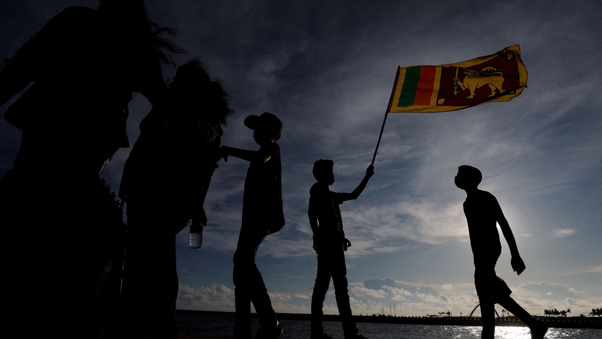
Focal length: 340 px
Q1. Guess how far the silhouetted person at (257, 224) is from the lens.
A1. 8.1 ft.

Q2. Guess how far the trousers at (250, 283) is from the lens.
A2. 7.7 ft.

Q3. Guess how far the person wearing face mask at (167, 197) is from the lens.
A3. 5.4 ft.

